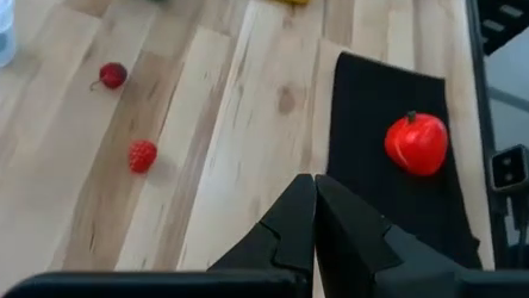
If I'm looking through this camera, how far away is the strawberry toy seen at (143, 151) (inches)? Answer in JSON.
=> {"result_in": 12}
How far ahead of the fingertips is the black cloth seen at (379, 92), measured along the gripper's pointing direction (inches)? Answer in JSON.
=> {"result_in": 13}
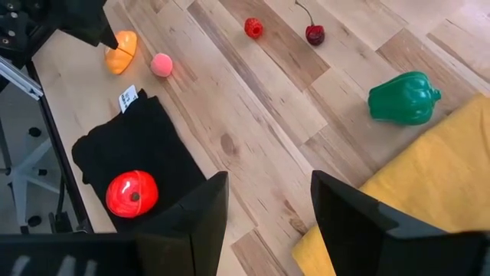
If I'm looking through this camera, how far away is the green pepper seen at (402, 100) (inches)? Answer in JSON.
=> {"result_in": 9}
How far ahead of the fingertips is the red strawberry seen at (254, 27), measured along the gripper's pointing direction (inches)? Answer in JSON.
=> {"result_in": 10}
